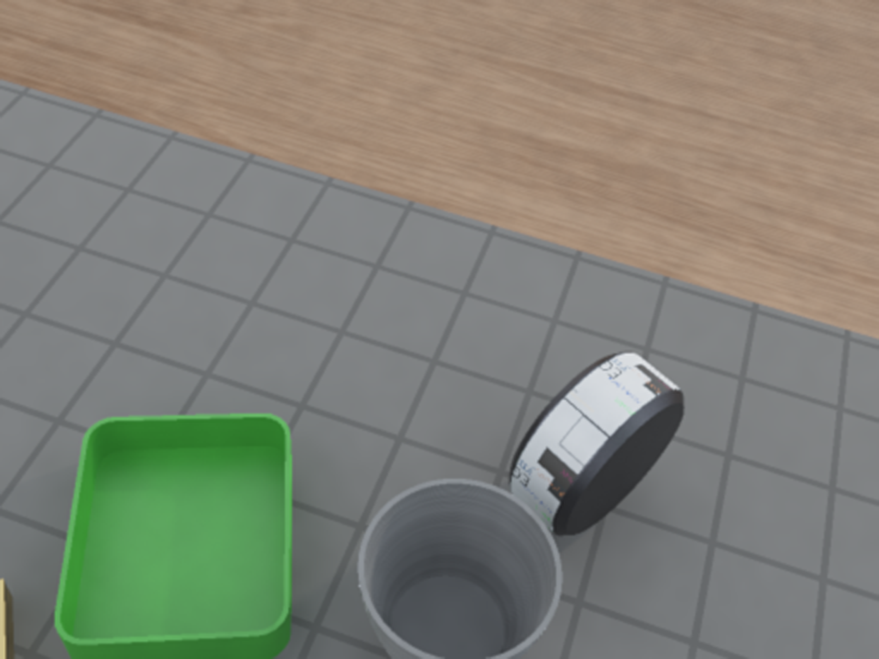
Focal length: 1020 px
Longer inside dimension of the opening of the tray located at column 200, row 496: 10.4 cm
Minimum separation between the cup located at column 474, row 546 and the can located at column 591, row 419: 1.9 cm
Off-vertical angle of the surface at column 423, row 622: 90 deg
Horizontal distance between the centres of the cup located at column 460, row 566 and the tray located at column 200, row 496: 12.2 cm
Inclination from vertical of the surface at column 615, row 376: 83 deg
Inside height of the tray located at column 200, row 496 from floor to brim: 2.4 cm
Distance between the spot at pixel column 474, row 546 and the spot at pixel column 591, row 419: 7.6 cm
